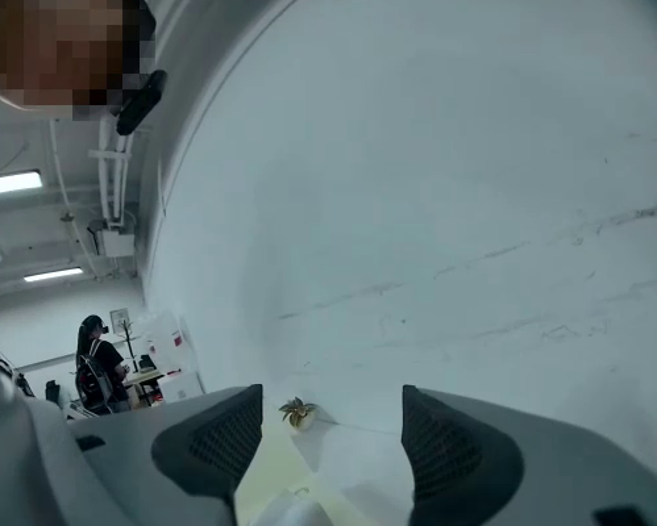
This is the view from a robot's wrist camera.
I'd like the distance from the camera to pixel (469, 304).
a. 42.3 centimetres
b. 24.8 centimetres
b
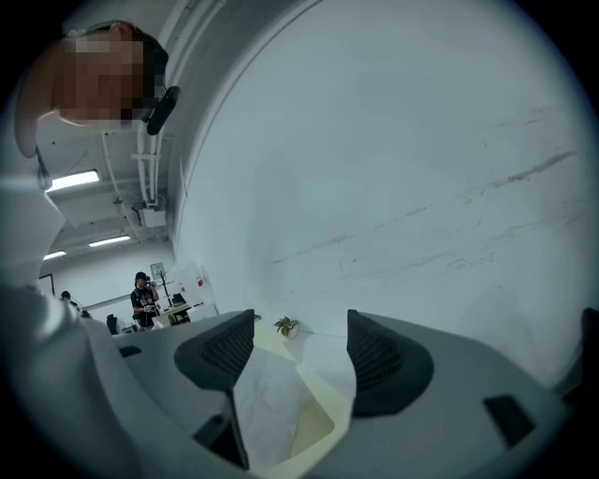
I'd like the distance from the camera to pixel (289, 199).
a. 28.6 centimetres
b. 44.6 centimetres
b
